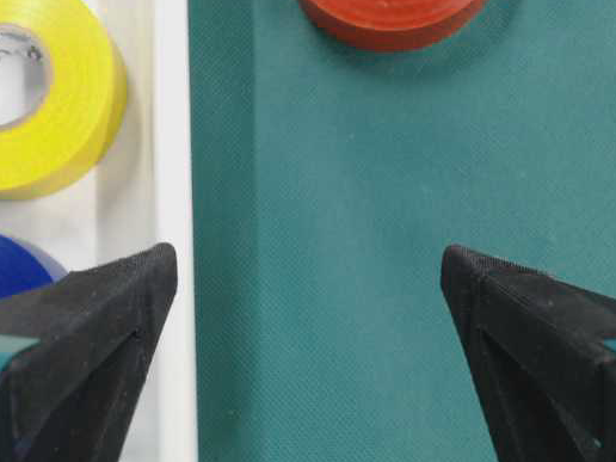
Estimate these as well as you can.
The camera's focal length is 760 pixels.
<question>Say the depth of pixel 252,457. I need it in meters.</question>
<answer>About 0.239 m.</answer>
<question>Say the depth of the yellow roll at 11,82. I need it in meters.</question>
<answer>About 0.262 m.</answer>
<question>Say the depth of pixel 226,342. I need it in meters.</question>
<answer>About 0.245 m.</answer>
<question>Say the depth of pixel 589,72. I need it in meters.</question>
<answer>About 0.251 m.</answer>
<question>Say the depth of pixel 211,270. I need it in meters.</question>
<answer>About 0.250 m.</answer>
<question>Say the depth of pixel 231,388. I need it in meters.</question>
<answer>About 0.243 m.</answer>
